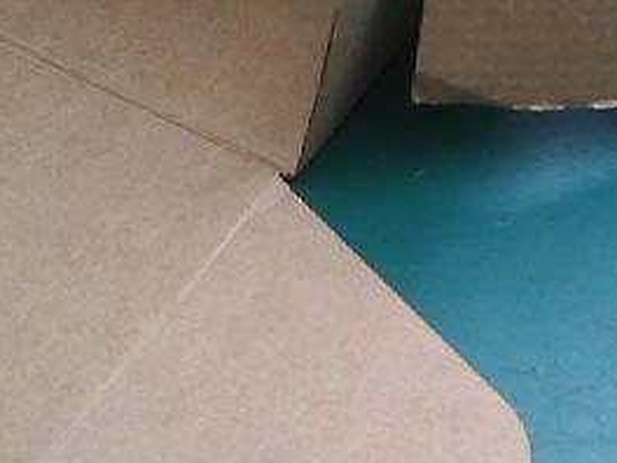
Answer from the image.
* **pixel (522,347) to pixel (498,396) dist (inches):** 0.6
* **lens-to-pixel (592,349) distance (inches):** 10.7
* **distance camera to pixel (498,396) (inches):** 10.5
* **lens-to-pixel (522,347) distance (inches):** 10.8
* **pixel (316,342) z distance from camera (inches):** 11.0
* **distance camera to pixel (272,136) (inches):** 12.5
